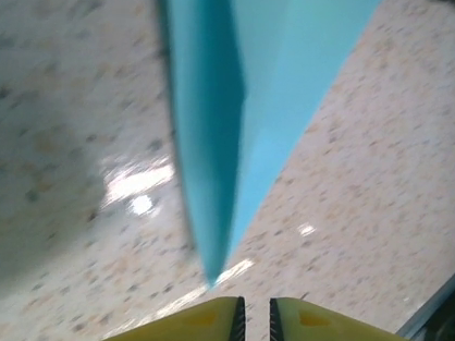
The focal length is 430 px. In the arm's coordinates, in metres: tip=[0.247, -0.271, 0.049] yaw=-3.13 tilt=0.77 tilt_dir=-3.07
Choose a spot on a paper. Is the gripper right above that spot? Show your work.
Paper: pixel (271, 3)
Spot straight below the gripper: (159, 240)
Error right in the picture ≈ 0.043 m
Error up in the picture ≈ 0.061 m
Picture right, in the arm's axes = (cos(yaw), sin(yaw)) = (cos(-3.13), sin(-3.13)) = (-1.000, -0.012)
Picture up, in the arm's axes = (-sin(yaw), cos(yaw)) = (0.012, -1.000)
Move = error right × picture right + error up × picture up = 0.043 × (-1.000, -0.012) + 0.061 × (0.012, -1.000) = (-0.042, -0.062) m
New position = tip + move = (0.247, -0.271) + (-0.042, -0.062) = (0.205, -0.333) m
Length of the move = √((-0.042)² + (-0.062)²) = 0.075 m
Lined up (within 0.02 m)? 0.075 ≥ 0.02, so no
